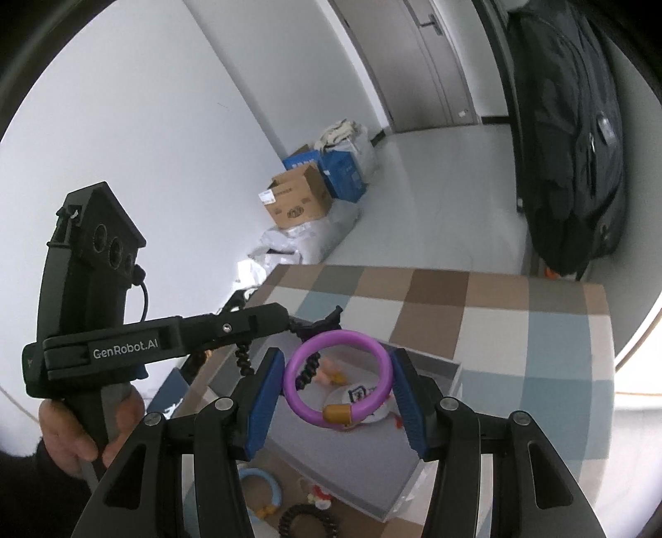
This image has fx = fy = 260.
### Work out how far the spot at pixel column 444, row 430 is from the camera's viewpoint.
6.6 cm

### distance from camera to the spot at pixel column 204, row 383?
28.5 cm

### Estimate the real-world distance between the spot at pixel column 389, row 404 and the spot at pixel column 444, row 430.
12.2 cm

